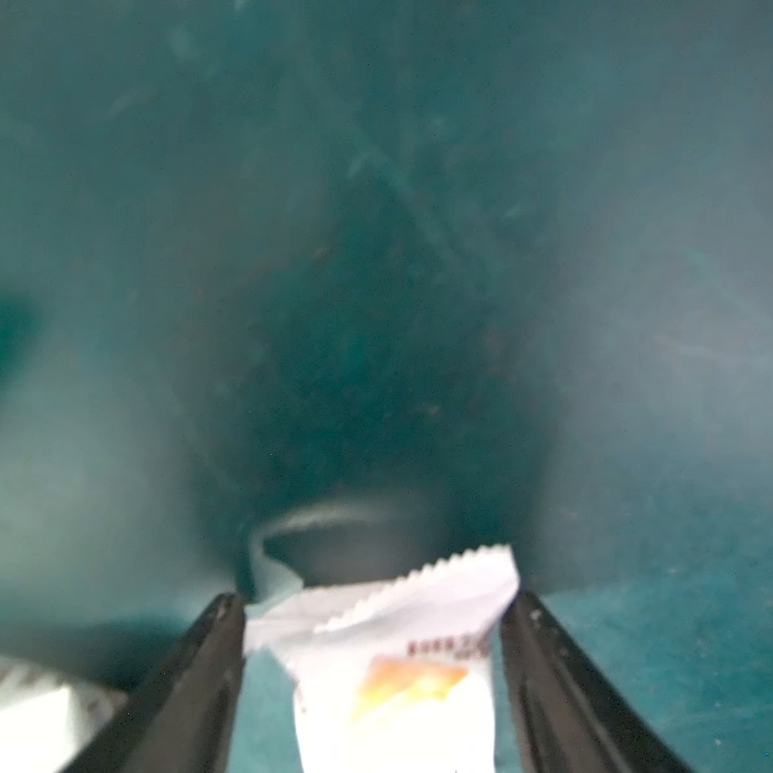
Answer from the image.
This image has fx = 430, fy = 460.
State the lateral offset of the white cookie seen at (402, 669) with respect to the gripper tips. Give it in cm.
Right: 0.8 cm
